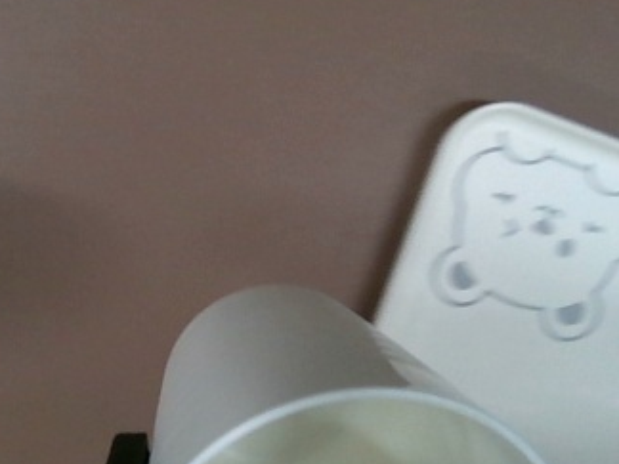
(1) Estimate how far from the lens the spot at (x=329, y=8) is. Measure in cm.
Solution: It's 36.0 cm away.
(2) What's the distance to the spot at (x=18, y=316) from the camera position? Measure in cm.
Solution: The camera is 34.7 cm from the spot at (x=18, y=316).
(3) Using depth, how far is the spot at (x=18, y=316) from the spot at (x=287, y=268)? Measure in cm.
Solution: Best guess: 13.5 cm.
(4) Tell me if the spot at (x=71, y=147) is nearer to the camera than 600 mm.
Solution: Yes.
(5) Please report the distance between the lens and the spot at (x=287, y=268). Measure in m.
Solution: It's about 0.373 m away.
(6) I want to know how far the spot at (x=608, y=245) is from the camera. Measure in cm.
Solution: Roughly 40.4 cm.
